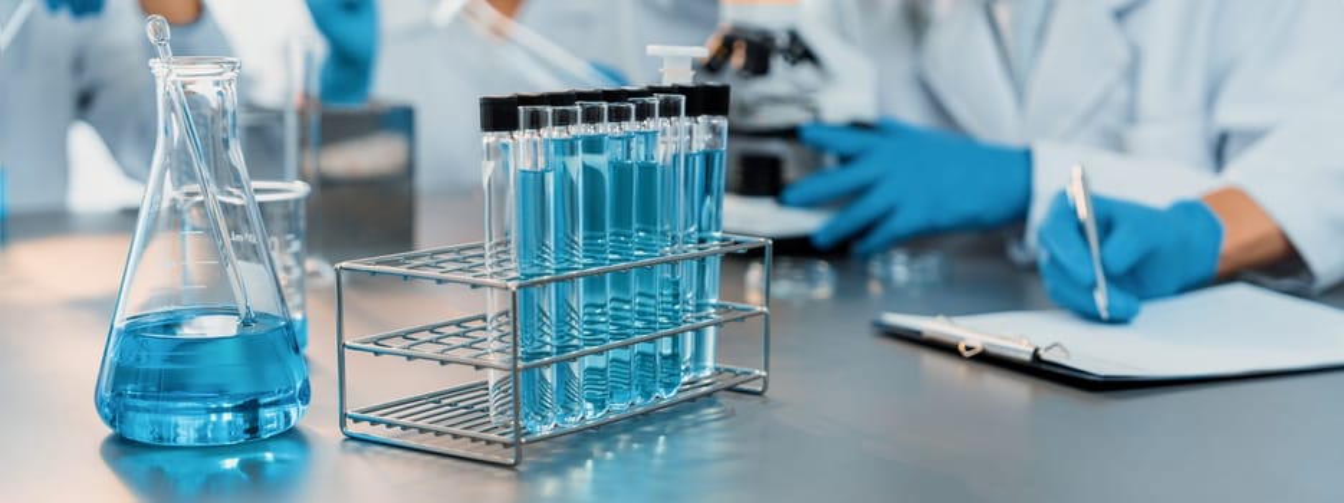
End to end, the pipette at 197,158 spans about 5.9 inches.
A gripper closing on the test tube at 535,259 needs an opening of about 0.7 inches.
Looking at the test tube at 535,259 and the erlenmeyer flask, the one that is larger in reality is the erlenmeyer flask.
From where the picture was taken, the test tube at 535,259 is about 41.0 inches away.
